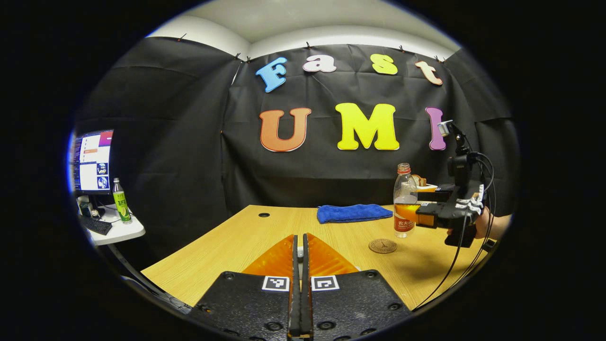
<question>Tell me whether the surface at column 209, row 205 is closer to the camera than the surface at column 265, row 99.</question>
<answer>yes</answer>
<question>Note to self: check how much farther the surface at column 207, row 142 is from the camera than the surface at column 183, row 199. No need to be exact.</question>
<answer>From the viewpoint, the surface at column 207, row 142 is farther than the surface at column 183, row 199 by approximately 16 centimetres.</answer>
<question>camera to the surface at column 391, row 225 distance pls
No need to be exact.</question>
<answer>The distance from the camera to the surface at column 391, row 225 is 51 centimetres.</answer>
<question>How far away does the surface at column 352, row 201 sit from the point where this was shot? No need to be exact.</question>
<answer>The distance between the lens and the surface at column 352, row 201 is 76 centimetres.</answer>
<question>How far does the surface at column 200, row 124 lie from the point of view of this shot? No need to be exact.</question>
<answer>The surface at column 200, row 124 sits 71 centimetres from the camera.</answer>
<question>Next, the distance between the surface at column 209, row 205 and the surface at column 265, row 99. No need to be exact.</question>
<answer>A straight line from the surface at column 209, row 205 to the surface at column 265, row 99 would be 86 centimetres long.</answer>
